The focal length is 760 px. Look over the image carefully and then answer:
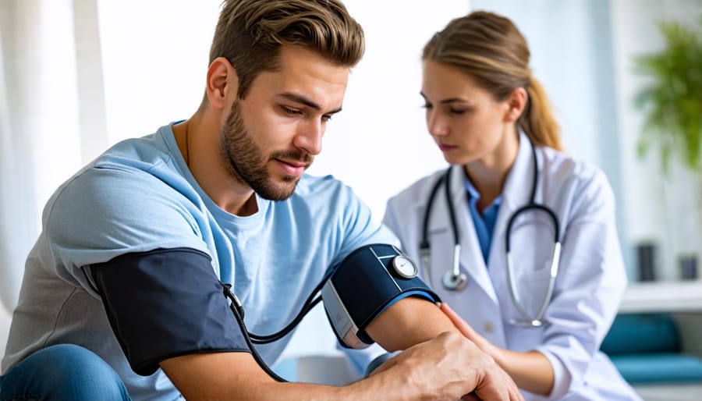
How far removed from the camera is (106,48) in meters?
1.94

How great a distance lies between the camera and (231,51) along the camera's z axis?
1.19 metres

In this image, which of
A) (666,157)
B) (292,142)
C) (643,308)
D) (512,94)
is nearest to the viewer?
(292,142)

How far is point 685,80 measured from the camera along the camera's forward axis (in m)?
3.06

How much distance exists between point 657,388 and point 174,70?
1.85 metres

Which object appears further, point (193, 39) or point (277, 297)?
point (193, 39)

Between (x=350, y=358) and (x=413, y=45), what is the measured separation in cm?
126

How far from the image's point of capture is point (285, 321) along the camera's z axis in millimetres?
1324

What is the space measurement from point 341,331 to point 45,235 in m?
0.48

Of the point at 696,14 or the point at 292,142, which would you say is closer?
the point at 292,142

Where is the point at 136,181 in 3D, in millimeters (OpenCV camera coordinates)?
(-291, -26, 1023)

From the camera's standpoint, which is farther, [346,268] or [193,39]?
[193,39]

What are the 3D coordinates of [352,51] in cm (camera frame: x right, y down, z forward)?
(0, -23, 118)

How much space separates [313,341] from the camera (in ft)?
7.39

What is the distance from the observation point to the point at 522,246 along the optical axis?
5.78 ft

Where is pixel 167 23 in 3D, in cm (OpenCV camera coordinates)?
(-49, -47, 202)

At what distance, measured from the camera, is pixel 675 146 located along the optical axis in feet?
10.2

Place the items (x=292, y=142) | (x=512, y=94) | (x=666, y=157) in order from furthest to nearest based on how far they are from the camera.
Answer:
(x=666, y=157), (x=512, y=94), (x=292, y=142)

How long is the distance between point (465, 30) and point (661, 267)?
6.02ft

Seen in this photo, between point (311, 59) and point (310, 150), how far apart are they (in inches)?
5.5

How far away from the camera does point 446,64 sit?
1.76 m

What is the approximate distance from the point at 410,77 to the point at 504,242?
34.7 inches

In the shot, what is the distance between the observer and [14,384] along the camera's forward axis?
3.39ft
